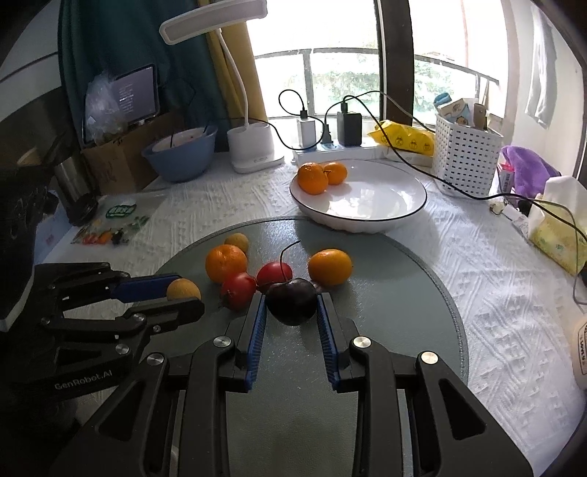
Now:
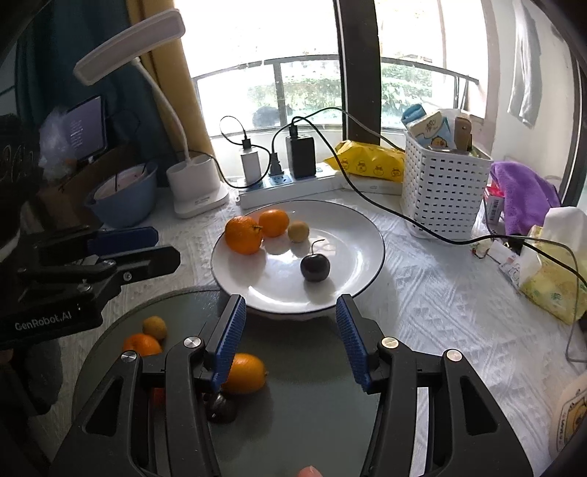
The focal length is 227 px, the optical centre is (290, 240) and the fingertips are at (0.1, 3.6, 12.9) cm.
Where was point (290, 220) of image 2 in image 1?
[347, 173]
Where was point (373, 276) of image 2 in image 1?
[418, 208]
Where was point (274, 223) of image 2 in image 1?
[336, 172]
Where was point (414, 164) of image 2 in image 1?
[443, 137]
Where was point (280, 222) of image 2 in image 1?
[340, 173]
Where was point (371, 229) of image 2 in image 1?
[414, 180]
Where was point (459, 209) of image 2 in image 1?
[478, 174]
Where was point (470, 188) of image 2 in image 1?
[486, 157]
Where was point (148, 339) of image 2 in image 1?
[234, 249]
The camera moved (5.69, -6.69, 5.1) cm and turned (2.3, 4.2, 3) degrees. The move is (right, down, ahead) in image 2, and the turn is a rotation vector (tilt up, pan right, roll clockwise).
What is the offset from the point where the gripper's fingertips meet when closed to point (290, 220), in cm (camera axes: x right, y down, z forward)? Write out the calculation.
In image 1: (347, 173)
Lens distortion: too large to triangulate
Depth ≈ 29.0 cm
Right of the camera = (x - centre x) · depth / focal length = (290 - 290) · 29.0 / 227 = 0.0 cm
Down from the camera = (y - centre y) · depth / focal length = (220 - 240) · 29.0 / 227 = -2.6 cm
From the fingertips = (right, down, depth) - fingertips = (0.0, -2.6, 29.0) - (0.1, 3.6, 12.9) = (-0.1, -6.2, 16.1) cm
Is that point where the fingertips would close? no
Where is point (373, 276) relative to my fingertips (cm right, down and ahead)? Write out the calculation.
In image 1: (418, 208)
Lens distortion: too large to triangulate
Depth ≈ 17.9 cm
Right of the camera ≈ 6.9 cm
Down from the camera ≈ 3.0 cm
From the fingertips = (right, down, depth) - fingertips = (6.9, 3.0, 17.9) - (0.1, 3.6, 12.9) = (6.8, -0.6, 5.0) cm
Is that point where the fingertips would close? no
